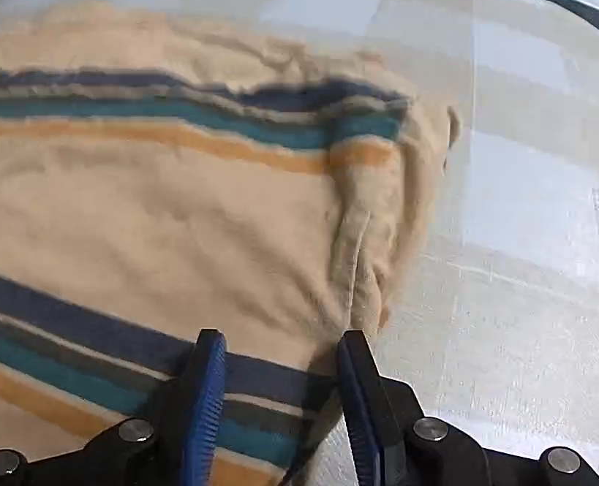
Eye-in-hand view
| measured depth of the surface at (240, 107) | 192 millimetres |
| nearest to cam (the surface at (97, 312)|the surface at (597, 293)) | the surface at (97, 312) |
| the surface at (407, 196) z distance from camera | 165 millimetres |
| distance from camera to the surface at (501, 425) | 134 millimetres |
